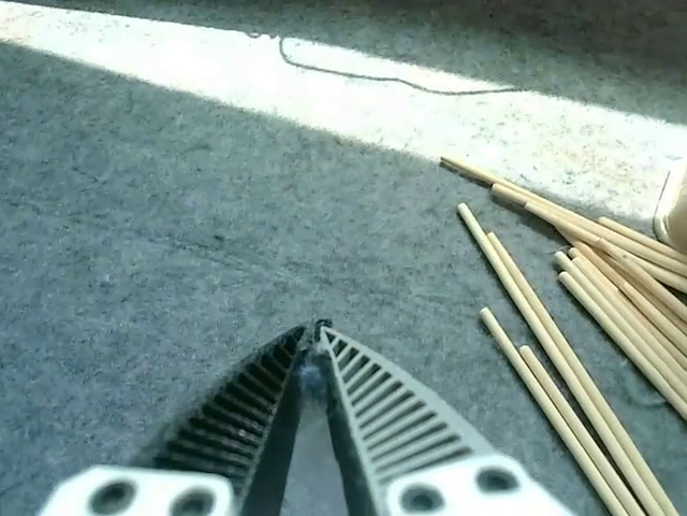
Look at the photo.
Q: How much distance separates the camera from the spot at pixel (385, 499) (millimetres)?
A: 74 mm
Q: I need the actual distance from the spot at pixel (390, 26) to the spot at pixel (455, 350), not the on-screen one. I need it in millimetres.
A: 237 mm
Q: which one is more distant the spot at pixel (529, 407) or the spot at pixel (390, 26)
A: the spot at pixel (390, 26)
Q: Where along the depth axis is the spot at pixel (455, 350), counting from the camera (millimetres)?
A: 242 mm
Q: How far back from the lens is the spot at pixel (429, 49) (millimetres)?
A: 337 mm
